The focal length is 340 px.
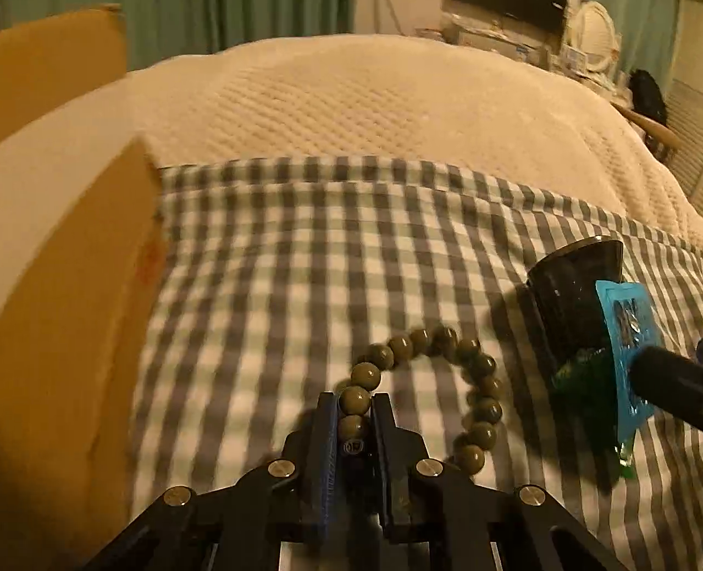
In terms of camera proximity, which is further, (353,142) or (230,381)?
(353,142)

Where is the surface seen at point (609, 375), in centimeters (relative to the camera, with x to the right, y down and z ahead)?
(10.8, 3.4, 10.8)

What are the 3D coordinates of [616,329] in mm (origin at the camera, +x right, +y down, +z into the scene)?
(108, 15, 106)

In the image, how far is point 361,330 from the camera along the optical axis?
14.4cm

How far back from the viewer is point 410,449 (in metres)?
0.087

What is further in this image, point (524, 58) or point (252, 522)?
point (524, 58)

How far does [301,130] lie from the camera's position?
0.253 metres

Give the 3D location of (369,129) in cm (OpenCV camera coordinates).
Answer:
(1.5, -12.8, 25.9)

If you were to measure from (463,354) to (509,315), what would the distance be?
45mm

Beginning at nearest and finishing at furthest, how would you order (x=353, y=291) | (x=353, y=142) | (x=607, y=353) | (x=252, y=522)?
(x=252, y=522)
(x=607, y=353)
(x=353, y=291)
(x=353, y=142)

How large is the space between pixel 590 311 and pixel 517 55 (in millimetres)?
2065

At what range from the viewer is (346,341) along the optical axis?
0.460 ft

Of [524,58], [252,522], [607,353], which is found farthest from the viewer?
[524,58]

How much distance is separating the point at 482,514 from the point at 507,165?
28.0 centimetres

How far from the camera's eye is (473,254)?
0.182 meters

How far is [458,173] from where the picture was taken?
0.222 meters

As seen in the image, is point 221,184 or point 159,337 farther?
point 221,184

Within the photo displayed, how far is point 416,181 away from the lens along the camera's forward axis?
0.219 m

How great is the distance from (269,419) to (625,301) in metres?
0.155

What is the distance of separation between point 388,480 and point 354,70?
34.9cm

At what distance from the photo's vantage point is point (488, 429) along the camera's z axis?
0.112m

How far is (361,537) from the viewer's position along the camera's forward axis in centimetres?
9.2

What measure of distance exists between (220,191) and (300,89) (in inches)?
6.05
